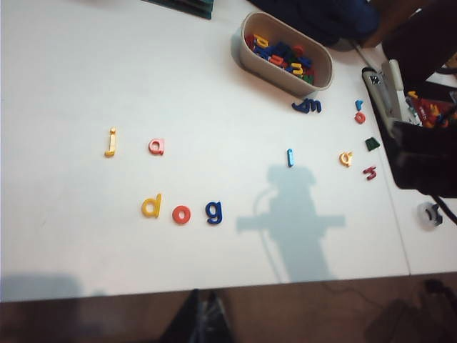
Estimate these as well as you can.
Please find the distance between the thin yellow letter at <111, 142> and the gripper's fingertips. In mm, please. about 388 millimetres
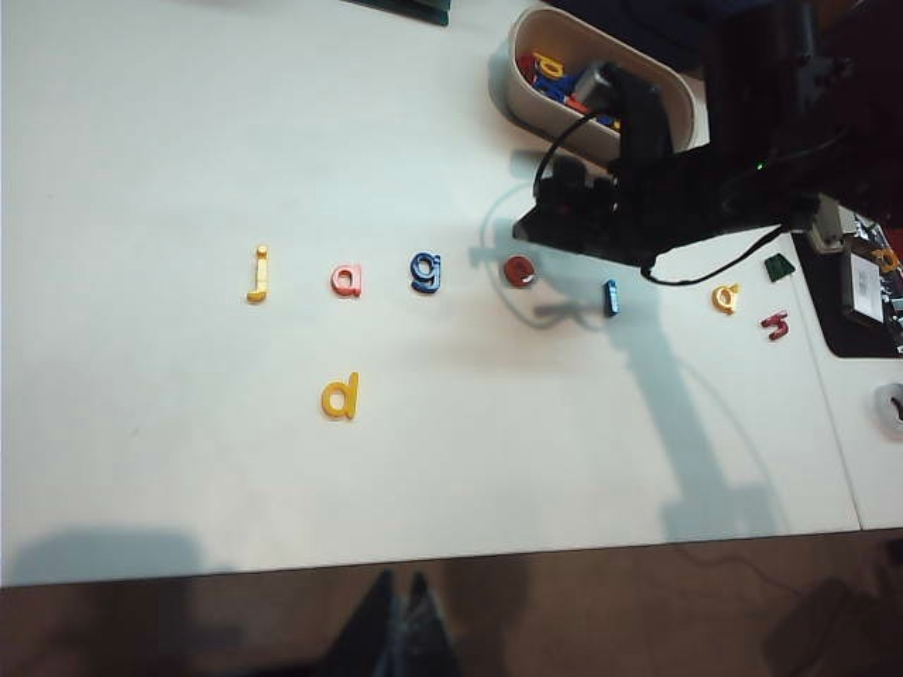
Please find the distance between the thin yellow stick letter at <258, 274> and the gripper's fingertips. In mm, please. about 382 millimetres
